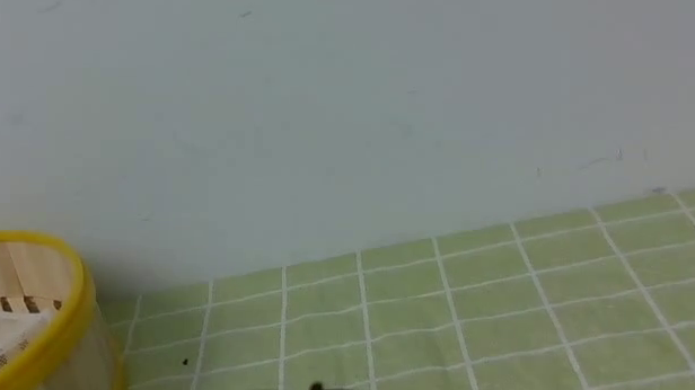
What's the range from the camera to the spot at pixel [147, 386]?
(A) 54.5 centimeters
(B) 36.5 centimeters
(A)
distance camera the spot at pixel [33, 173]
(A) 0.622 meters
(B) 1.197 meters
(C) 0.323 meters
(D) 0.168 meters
(A)
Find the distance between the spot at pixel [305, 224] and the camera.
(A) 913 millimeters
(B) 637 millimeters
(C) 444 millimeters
(B)
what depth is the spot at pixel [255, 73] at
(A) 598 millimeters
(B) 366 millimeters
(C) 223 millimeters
(A)
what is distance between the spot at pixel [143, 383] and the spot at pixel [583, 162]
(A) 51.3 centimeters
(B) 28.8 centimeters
(B)
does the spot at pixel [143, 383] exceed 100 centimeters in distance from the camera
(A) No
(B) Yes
(A)
